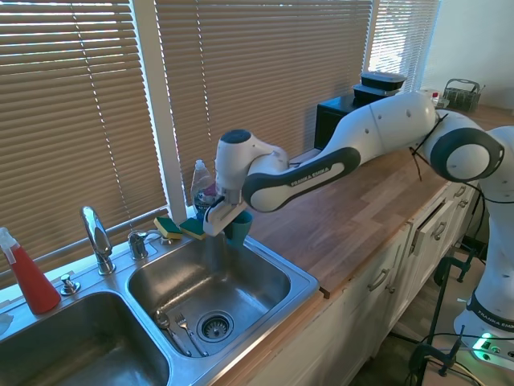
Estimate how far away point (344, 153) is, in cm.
64.7
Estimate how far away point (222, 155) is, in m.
0.746
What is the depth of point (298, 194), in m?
0.694
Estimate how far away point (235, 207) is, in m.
0.876
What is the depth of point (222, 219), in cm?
84.3
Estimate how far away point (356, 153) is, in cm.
65.6
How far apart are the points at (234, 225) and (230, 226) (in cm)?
2.4
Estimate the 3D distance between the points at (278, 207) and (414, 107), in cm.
33.6
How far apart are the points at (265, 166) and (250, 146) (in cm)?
5.9
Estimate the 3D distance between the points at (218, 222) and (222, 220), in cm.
1.4
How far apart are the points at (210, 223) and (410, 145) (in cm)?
49.2
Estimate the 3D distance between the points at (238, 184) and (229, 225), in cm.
16.5
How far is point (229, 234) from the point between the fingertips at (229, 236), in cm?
2.8
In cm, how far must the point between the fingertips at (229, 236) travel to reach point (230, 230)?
4.3
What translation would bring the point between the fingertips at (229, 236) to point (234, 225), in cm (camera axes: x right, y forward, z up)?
1.9, -2.7, 3.4
